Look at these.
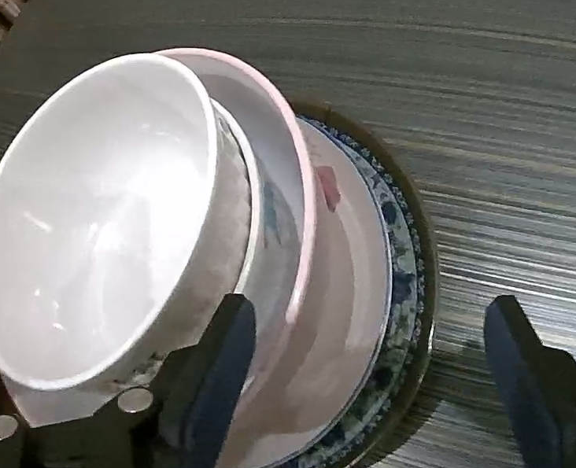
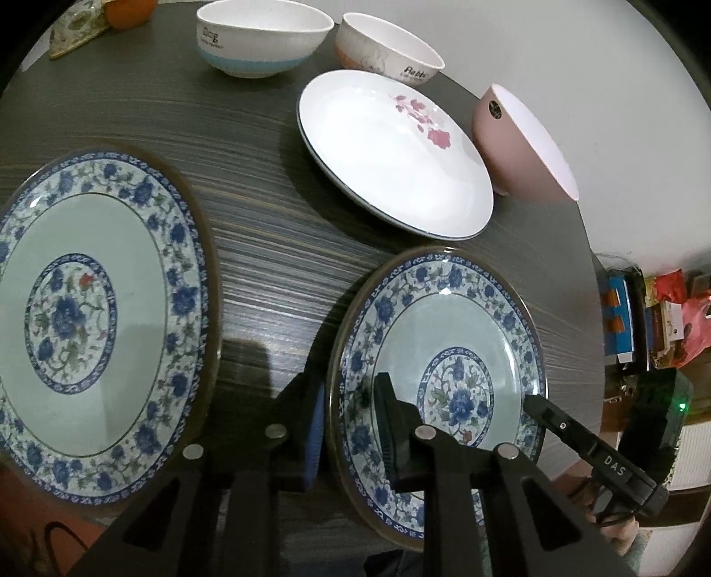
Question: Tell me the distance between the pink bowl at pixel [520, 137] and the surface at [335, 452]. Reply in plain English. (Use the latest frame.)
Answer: Straight-line distance, the pink bowl at pixel [520, 137] to the surface at [335, 452]: 255 mm.

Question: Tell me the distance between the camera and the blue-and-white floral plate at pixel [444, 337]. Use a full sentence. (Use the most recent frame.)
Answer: The z-distance from the camera to the blue-and-white floral plate at pixel [444, 337] is 168 mm.

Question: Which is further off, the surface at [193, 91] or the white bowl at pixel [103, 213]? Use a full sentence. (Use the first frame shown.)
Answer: From the camera's viewpoint, the farther of the surface at [193, 91] and the white bowl at pixel [103, 213] is the white bowl at pixel [103, 213].

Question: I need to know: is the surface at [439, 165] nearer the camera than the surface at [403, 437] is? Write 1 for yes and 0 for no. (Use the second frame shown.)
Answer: 0

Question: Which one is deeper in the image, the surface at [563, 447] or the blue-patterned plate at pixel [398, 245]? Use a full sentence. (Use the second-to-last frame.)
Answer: Depth comparison of the blue-patterned plate at pixel [398, 245] and the surface at [563, 447]: the farther is the blue-patterned plate at pixel [398, 245].

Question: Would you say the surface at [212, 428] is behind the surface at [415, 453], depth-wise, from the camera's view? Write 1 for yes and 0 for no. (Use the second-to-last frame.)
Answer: 0

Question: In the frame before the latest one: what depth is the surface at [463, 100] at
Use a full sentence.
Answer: The surface at [463, 100] appears at a camera distance of 222 mm.

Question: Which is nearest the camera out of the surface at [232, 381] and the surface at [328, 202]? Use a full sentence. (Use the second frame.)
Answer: Between the surface at [232, 381] and the surface at [328, 202], the one that comes first in depth is the surface at [232, 381].

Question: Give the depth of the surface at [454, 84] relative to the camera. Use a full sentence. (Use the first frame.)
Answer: The surface at [454, 84] lies at roughly 227 mm from the camera.

